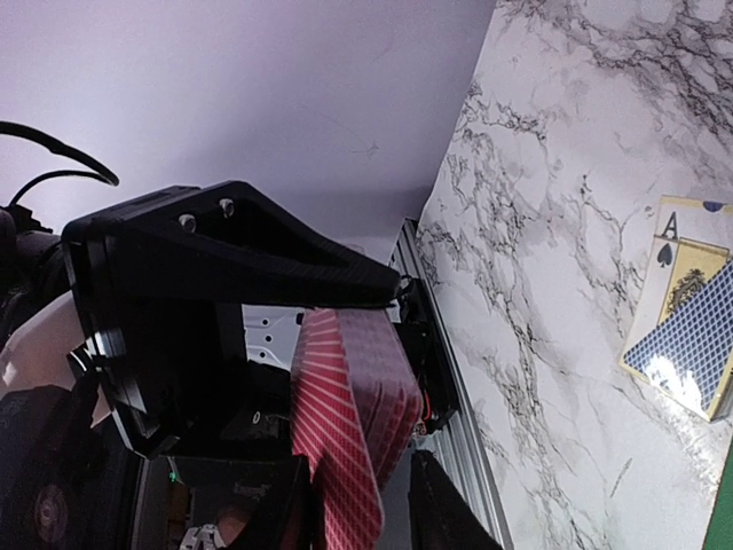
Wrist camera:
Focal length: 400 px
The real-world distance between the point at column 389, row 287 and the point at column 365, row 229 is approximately 53 cm.
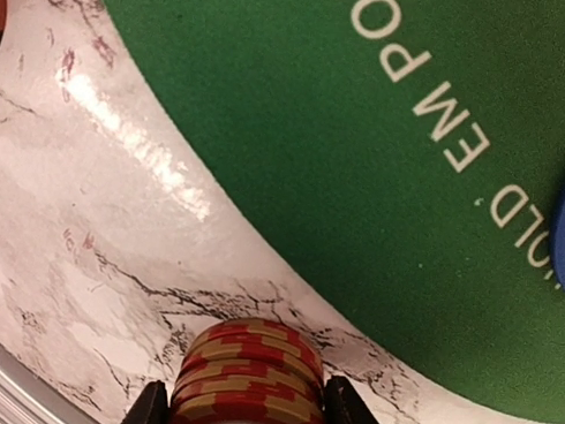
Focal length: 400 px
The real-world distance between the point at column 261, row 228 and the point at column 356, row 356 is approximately 5 cm.
